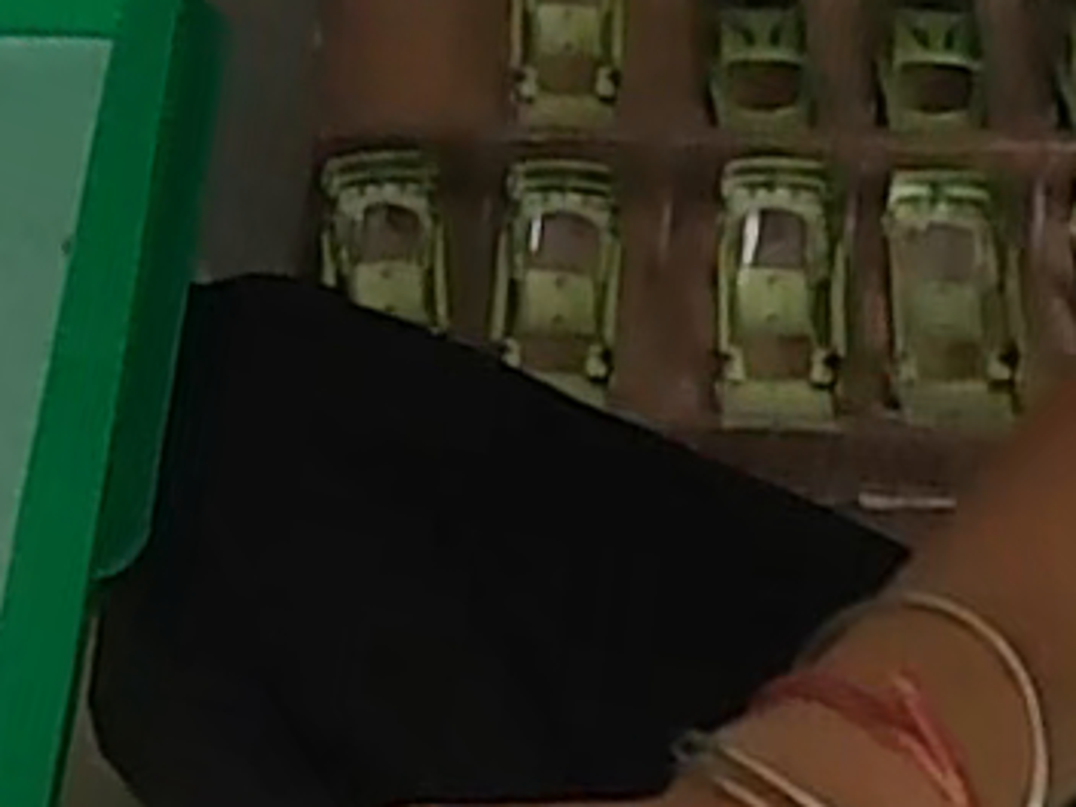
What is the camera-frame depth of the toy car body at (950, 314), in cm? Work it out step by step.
Opposite edges: (945, 168), (958, 427)
Physical size across the view ~ 11.3 cm
Apparent size = sqrt((958 - 945)**2 + (427 - 168)**2) = 259 px
Focal length ~ 1860 px
Distance = focal length * physical size / apparent size = 1860 * 11.3 / 259 = 81.2 cm
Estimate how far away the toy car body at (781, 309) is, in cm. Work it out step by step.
Opposite edges: (781, 157), (781, 428)
Physical size across the view ~ 11.8 cm
Apparent size = 428 - 157 = 271 px
Distance = focal length * physical size / apparent size = 1860 * 11.8 / 271 = 81.0 cm
